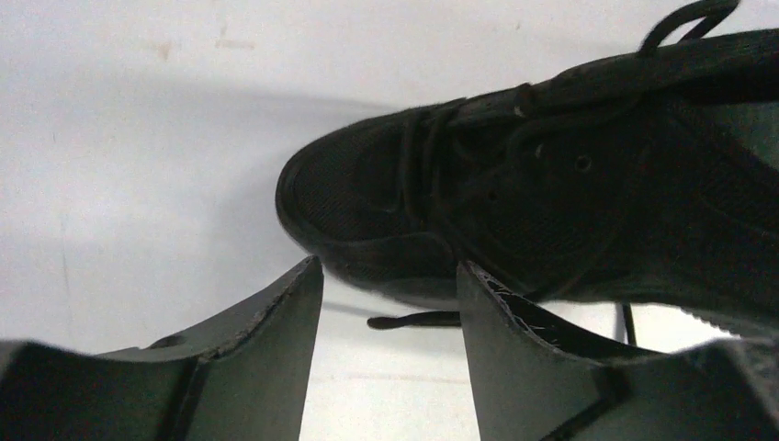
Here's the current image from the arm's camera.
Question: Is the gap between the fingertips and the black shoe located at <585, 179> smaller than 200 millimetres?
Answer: yes

